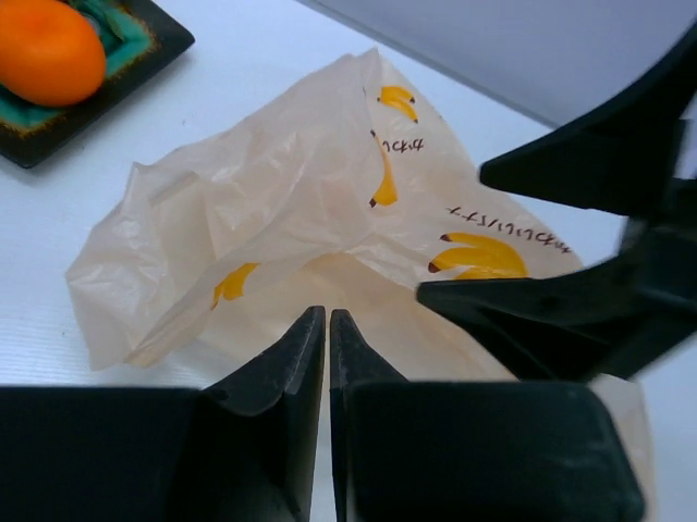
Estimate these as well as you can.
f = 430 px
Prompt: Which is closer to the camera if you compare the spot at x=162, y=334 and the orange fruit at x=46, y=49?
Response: The spot at x=162, y=334.

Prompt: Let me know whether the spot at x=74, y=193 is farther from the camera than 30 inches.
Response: No.

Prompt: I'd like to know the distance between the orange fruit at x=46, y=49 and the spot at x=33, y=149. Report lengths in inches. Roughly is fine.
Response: 3 inches.

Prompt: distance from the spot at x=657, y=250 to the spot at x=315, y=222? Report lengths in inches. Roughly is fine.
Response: 6 inches.

